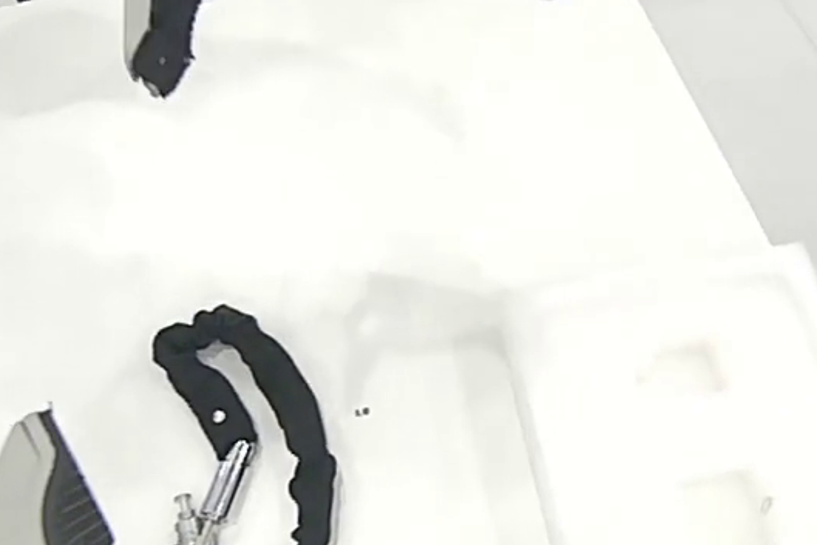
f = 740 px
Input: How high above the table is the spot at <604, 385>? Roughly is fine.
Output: 35 mm.
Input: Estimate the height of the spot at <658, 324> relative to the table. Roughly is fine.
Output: 34 mm.
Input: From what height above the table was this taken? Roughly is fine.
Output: 447 mm.
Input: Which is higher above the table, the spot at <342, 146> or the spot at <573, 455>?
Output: The spot at <573, 455>.
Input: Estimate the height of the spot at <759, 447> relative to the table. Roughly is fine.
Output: 31 mm.
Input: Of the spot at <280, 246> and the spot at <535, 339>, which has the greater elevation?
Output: The spot at <535, 339>.
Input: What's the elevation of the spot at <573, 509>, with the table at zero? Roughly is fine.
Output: 36 mm.
